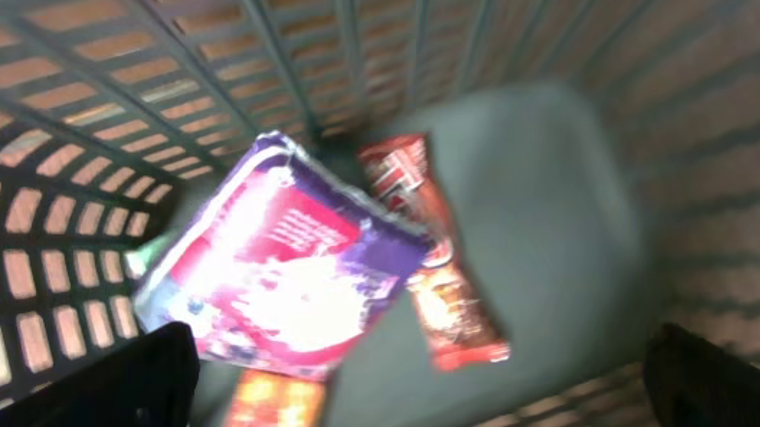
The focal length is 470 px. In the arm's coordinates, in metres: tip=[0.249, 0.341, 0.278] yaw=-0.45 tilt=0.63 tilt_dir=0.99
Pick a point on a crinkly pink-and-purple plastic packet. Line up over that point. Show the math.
Crinkly pink-and-purple plastic packet: pixel (282, 271)
Where the gripper would land: (383, 289)
Offset right in the image ~ -0.058 m
Offset up in the image ~ 0.011 m
Image right, in the arm's axes = (cos(yaw), sin(yaw)) = (cos(-0.45), sin(-0.45)) = (0.900, -0.435)
Image up, in the arm's axes = (-sin(yaw), cos(yaw)) = (0.435, 0.900)
Move = offset right * image right + offset up * image up = -0.058 * (0.900, -0.435) + 0.011 * (0.435, 0.900) = (-0.047, 0.035) m
Goal = tip + move = (0.249, 0.341) + (-0.047, 0.035) = (0.202, 0.376) m
Length of the move = sqrt((-0.047)**2 + 0.035**2) = 0.059 m
Already lined up (within 0.02 m)? 0.059 >= 0.02, so no
